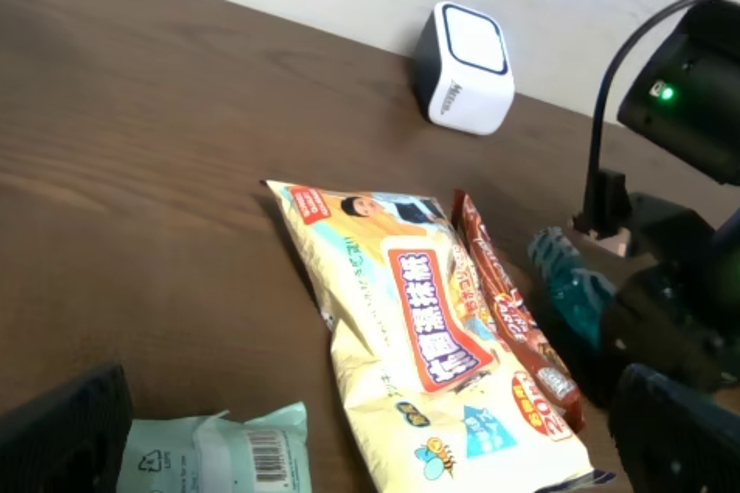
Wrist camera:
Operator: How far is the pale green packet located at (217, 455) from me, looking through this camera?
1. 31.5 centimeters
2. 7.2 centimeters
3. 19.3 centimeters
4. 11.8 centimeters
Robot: 3. 19.3 centimeters
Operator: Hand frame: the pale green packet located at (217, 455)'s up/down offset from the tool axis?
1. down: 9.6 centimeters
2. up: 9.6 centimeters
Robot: 1. down: 9.6 centimeters
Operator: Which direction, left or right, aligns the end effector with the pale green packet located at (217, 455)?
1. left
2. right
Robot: 1. left
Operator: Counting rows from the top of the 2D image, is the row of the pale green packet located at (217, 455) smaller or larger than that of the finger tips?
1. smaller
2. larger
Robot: 2. larger
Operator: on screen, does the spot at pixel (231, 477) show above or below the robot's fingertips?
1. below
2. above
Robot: 1. below
